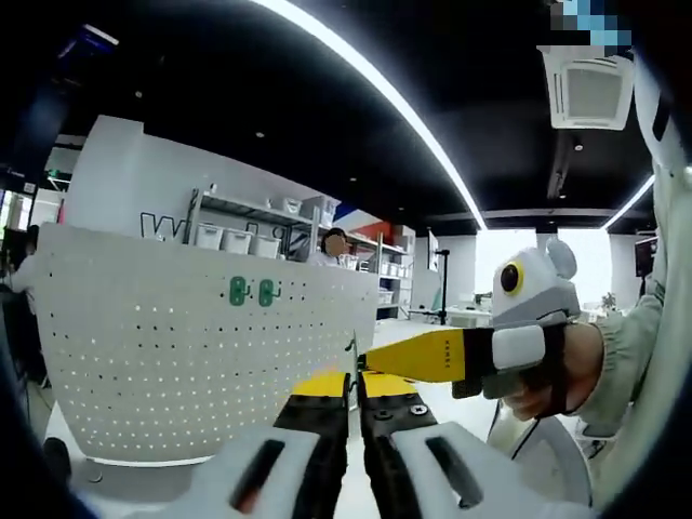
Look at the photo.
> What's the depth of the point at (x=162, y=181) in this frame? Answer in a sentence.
The depth of the point at (x=162, y=181) is 1.83 m.
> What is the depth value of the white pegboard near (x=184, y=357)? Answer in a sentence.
Seen from the camera, the white pegboard near (x=184, y=357) lies at a depth of 0.24 m.
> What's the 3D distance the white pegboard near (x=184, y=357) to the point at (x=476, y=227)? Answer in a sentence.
The distance separating the white pegboard near (x=184, y=357) and the point at (x=476, y=227) is roughly 6.19 m.
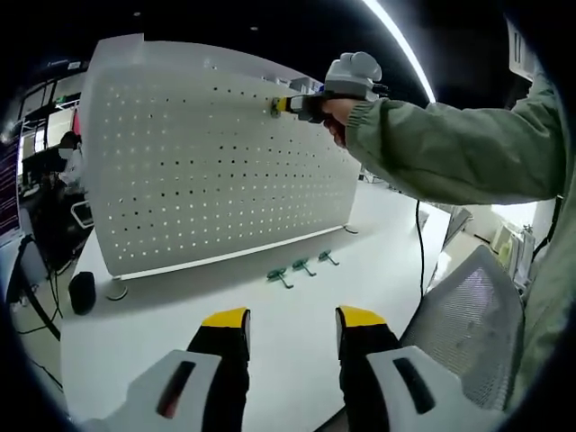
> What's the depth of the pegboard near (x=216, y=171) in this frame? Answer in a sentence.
The depth of the pegboard near (x=216, y=171) is 0.31 m.
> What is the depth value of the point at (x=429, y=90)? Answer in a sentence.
Seen from the camera, the point at (x=429, y=90) lies at a depth of 2.00 m.
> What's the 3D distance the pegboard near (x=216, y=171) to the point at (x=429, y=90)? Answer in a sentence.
The distance separating the pegboard near (x=216, y=171) and the point at (x=429, y=90) is roughly 3.67 m.
